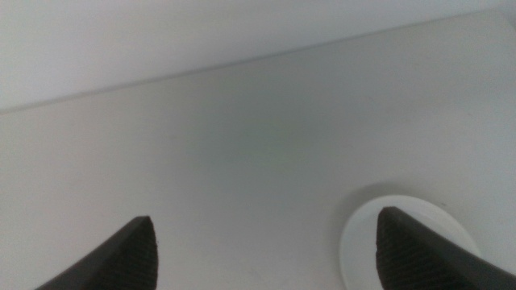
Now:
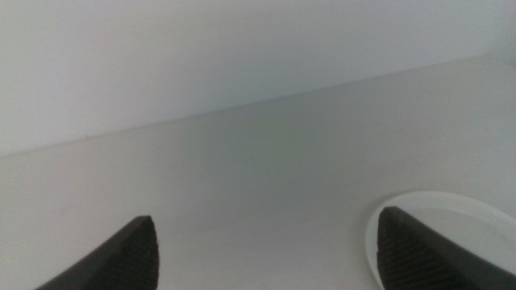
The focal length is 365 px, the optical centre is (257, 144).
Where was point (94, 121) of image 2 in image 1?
[74, 87]
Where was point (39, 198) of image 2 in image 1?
[31, 175]
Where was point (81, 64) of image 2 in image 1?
[54, 38]
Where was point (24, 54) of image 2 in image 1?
out of view
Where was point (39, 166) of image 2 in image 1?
[23, 134]
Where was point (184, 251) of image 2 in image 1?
[175, 241]
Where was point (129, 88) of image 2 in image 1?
[109, 56]
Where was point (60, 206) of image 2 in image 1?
[54, 186]
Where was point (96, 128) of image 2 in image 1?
[77, 93]
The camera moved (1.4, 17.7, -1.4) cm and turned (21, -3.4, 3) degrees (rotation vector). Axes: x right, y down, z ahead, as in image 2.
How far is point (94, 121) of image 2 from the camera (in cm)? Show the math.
Match in image 1: (74, 87)
Lens distortion: small
With the camera's turn undone = (74, 87) rotated by (-21, 3.4, -3) degrees = (99, 231)
Shift in y = 231 - 121 = 110 px
Pixels from centre = 231 - 144 = 87 px
Depth = (focal length · move down - pixels from centre · move ahead) / shift = (365 · 17.7 - 87 · (-1.4)) / 110 = (6460.5 - (-121.8)) / 110 = 6582.3 / 110 = 59.8 cm
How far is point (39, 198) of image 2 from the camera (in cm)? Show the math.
Match in image 1: (31, 175)
Lens distortion: small
With the camera's turn undone = (31, 175) rotated by (-21, 3.4, -3) degrees = (43, 330)
Shift in y = 330 - 198 = 132 px
Pixels from centre = 330 - 144 = 186 px
Depth = (focal length · move down - pixels from centre · move ahead) / shift = (365 · 17.7 - 186 · (-1.4)) / 132 = (6460.5 - (-260.4)) / 132 = 6720.9 / 132 = 50.9 cm
